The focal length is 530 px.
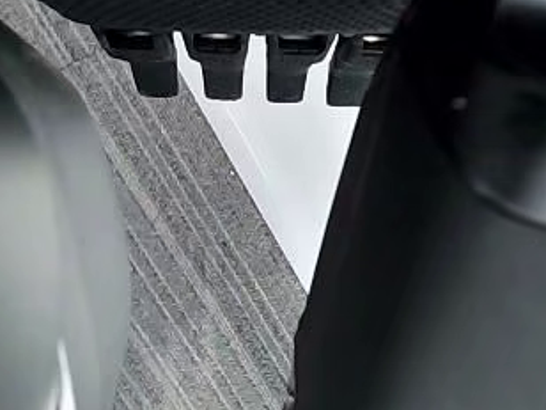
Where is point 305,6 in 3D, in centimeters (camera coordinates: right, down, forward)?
(0.4, -2.6, 7.0)

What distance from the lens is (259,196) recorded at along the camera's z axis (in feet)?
1.879

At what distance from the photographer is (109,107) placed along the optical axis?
21.59 inches

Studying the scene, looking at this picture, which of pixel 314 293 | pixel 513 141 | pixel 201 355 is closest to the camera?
pixel 513 141

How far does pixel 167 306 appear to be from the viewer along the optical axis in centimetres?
58.0

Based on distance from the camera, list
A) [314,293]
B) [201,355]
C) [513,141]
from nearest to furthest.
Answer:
[513,141]
[314,293]
[201,355]

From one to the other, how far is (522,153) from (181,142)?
553 mm

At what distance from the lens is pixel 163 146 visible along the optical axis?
568 mm

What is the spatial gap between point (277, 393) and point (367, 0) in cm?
61.3

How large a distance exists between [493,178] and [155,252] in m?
0.556

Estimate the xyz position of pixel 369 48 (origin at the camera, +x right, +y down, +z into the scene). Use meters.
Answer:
(0.020, -0.032, 0.109)

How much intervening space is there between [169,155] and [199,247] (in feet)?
0.351

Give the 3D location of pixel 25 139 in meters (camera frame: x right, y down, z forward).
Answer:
(-0.048, -0.013, 0.102)

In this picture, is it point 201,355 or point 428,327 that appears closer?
point 428,327

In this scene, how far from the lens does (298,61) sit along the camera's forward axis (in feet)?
0.413

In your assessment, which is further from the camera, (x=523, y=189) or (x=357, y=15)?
(x=357, y=15)

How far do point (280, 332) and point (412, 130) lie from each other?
1.978 ft

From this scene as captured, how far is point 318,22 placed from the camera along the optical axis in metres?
0.076

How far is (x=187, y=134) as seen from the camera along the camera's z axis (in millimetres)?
574

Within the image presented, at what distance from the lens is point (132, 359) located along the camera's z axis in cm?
57.2

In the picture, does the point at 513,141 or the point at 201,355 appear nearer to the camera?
the point at 513,141

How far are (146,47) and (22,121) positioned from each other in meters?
0.032

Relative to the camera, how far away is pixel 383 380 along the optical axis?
47 millimetres
